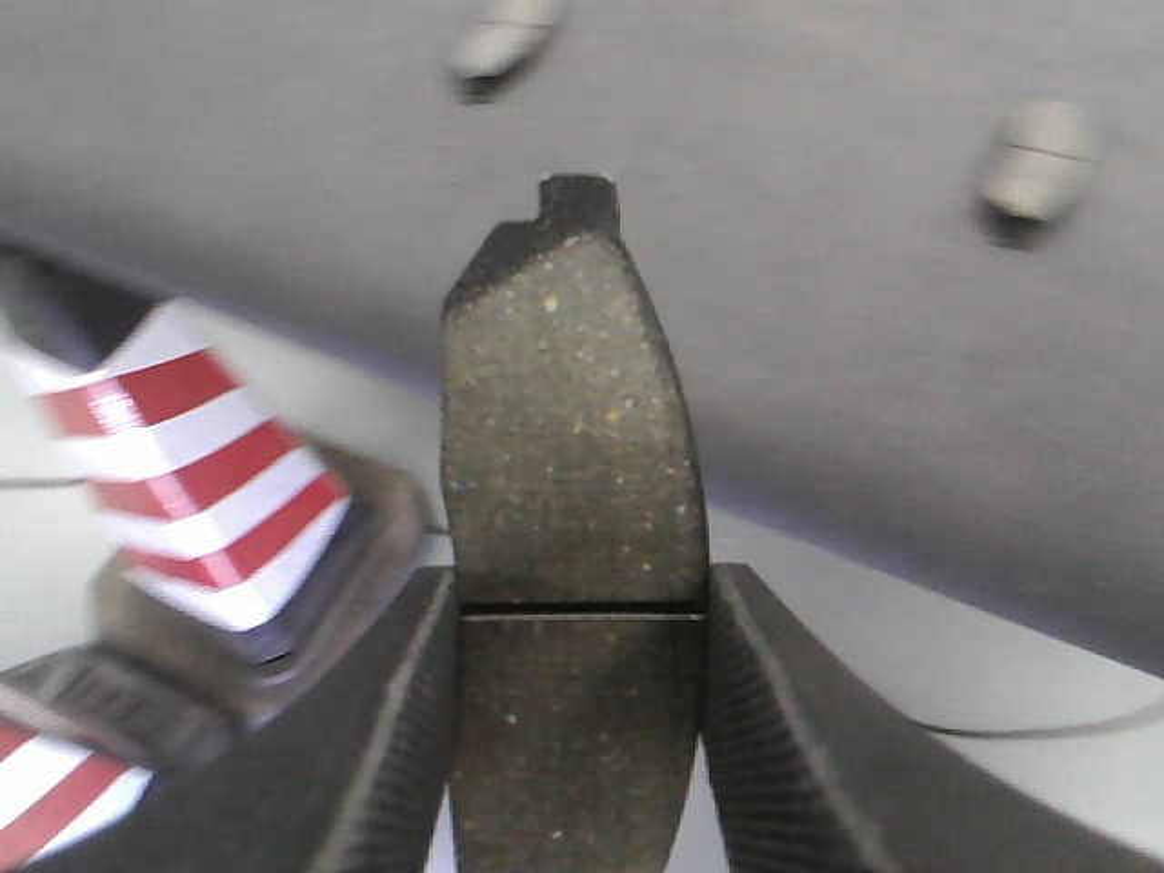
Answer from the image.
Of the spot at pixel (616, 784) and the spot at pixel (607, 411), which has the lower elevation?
spot at pixel (616, 784)

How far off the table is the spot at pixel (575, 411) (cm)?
22.5

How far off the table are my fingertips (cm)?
20.5

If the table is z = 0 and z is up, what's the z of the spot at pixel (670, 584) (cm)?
21.0

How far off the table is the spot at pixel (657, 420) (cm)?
22.3

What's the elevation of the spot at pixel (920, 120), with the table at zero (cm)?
0.0

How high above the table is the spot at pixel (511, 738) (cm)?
19.8

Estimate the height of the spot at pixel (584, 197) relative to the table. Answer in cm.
23.5

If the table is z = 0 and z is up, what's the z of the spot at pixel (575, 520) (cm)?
21.6

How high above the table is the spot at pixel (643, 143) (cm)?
0.0

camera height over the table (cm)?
32.2

